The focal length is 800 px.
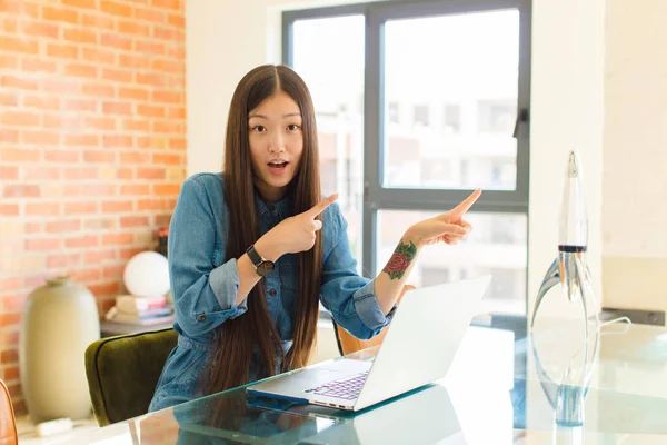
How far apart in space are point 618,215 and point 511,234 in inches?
34.1

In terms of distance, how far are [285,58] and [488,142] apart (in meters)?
1.24

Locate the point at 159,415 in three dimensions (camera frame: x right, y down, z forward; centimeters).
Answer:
(-26, 29, 120)

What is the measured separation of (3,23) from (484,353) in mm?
2875

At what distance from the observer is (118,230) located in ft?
13.7

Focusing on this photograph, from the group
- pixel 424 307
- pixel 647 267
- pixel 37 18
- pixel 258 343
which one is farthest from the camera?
pixel 37 18

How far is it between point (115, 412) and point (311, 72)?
300cm

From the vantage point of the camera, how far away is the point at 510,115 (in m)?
3.75

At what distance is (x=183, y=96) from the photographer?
178 inches

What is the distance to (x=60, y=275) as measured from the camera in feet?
12.8

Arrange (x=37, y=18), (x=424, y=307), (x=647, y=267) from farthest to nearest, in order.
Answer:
(x=37, y=18) > (x=647, y=267) > (x=424, y=307)

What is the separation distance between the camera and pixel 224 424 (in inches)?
45.4

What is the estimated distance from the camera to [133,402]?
1671 mm

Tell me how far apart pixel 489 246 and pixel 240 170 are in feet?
7.53

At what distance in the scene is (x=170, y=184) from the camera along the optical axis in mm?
4453

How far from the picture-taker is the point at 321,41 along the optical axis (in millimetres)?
4316

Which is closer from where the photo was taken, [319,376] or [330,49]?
[319,376]

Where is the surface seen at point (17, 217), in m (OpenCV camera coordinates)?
(-1.46, -0.02, 3.70)

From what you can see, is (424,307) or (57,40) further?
(57,40)

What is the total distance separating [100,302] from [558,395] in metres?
3.17

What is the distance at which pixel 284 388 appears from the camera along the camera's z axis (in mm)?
1342

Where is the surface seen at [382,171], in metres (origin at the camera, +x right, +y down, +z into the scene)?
(0.25, -0.26, 4.07)

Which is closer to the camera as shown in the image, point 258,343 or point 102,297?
point 258,343
